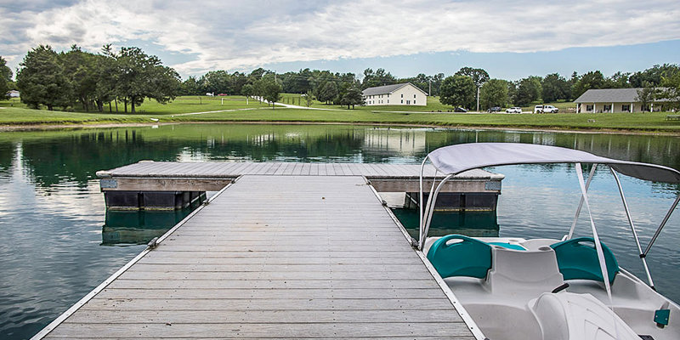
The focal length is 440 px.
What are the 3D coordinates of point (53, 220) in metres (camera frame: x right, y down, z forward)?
(-7.12, 1.26, 11.01)

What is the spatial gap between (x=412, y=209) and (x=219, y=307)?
390 inches

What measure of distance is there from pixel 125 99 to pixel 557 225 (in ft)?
242

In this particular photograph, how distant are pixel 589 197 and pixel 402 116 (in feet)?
194

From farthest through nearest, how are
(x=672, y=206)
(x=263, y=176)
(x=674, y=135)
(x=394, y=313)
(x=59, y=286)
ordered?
(x=674, y=135)
(x=263, y=176)
(x=59, y=286)
(x=672, y=206)
(x=394, y=313)

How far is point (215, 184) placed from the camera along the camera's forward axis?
477 inches

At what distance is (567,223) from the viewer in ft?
38.2

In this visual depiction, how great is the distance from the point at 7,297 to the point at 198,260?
11.4 ft

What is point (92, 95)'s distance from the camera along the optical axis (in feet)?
251

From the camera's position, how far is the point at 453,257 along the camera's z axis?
5.77 meters

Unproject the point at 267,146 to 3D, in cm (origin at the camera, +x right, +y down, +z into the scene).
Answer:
(-500, -161, 3039)

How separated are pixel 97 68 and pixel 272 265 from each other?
80.7 meters

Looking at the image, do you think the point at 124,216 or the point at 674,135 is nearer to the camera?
the point at 124,216

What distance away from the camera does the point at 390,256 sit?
5906 mm

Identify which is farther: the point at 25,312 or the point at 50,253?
the point at 50,253

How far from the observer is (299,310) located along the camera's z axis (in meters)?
4.26

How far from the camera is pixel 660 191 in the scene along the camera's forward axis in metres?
15.6

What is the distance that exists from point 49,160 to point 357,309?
2223cm

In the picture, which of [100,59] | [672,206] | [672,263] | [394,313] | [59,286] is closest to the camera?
[394,313]

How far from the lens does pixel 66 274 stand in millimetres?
7750

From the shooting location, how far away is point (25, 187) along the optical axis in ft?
48.8

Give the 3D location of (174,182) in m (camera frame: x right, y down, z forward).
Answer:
(-4.49, 0.33, 12.01)

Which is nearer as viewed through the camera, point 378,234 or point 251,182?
point 378,234
